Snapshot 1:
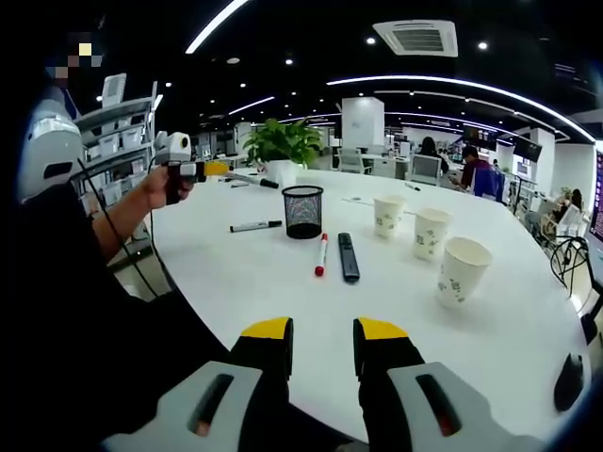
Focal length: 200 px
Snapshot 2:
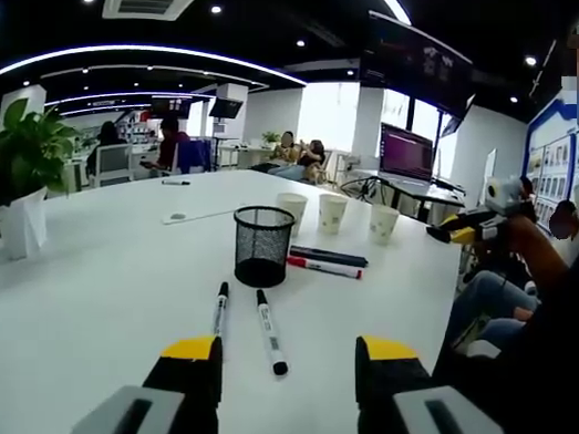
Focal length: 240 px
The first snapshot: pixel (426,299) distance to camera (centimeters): 23.7
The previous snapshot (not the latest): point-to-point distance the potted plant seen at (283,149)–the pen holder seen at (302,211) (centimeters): 51.2
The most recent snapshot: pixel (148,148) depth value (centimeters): 278.7
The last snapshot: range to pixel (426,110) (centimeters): 345.8
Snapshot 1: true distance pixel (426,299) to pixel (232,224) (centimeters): 49.3
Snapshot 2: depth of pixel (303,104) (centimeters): 543.4
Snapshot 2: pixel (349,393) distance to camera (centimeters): 17.4
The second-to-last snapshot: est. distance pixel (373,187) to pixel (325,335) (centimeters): 81.8
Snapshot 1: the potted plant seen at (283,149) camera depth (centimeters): 79.2
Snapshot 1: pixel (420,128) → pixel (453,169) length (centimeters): 379.2
